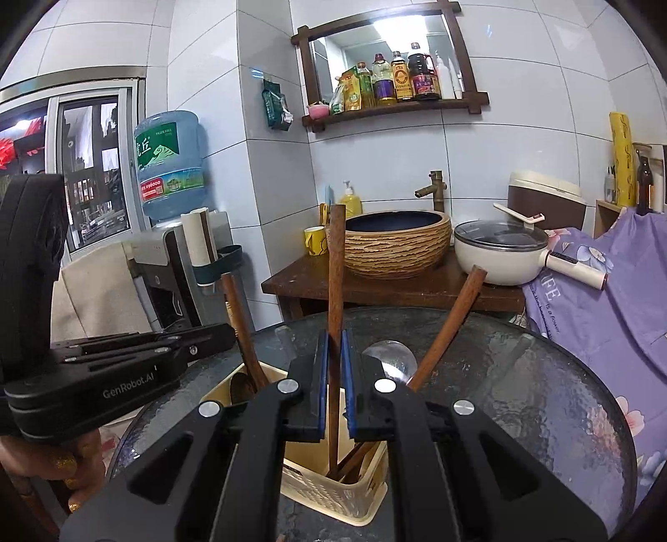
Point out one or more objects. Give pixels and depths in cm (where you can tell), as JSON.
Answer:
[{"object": "metal spoon", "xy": [389, 354], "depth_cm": 16.9}, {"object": "beige utensil caddy", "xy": [334, 496]}, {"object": "wooden chopstick", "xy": [336, 267], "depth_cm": 12.7}]

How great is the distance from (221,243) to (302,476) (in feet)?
2.89

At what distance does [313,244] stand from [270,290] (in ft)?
0.96

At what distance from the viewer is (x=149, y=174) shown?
0.66m

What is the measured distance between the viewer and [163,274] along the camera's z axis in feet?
2.41

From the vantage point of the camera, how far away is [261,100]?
30.04 inches

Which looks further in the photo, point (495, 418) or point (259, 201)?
point (259, 201)

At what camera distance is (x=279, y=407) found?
6.8 cm

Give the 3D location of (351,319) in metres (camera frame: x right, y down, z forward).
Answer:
(0.040, 0.111, 0.560)

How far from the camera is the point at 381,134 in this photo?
3.053 feet

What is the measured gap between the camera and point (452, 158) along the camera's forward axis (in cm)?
84.9

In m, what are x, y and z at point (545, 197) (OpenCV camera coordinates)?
(0.634, -0.213, 0.548)

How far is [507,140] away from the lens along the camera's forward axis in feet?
2.36

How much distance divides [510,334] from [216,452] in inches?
20.33

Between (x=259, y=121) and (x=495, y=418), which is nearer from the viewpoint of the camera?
(x=495, y=418)

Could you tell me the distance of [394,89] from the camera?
2.504ft

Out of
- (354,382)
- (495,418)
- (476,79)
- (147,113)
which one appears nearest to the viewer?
(354,382)

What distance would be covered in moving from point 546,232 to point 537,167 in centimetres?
35.5
